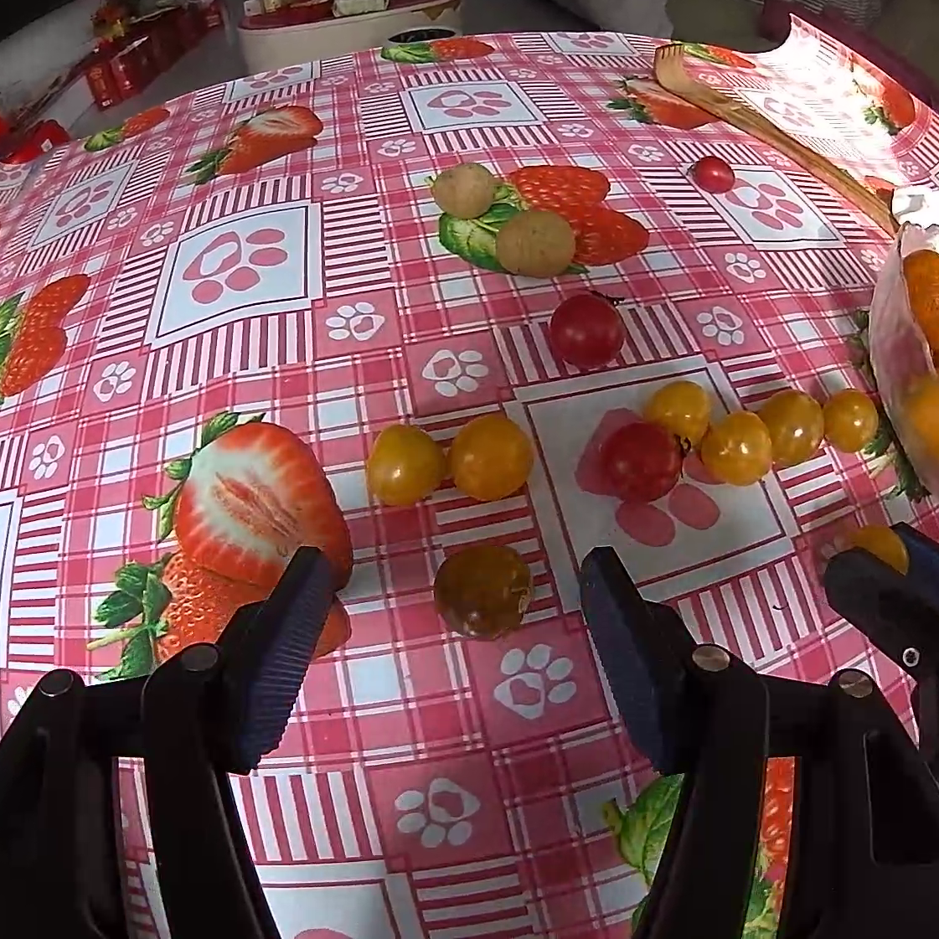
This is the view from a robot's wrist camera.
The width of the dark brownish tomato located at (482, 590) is 0.02 metres.
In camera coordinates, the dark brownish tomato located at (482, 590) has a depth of 0.11 metres.
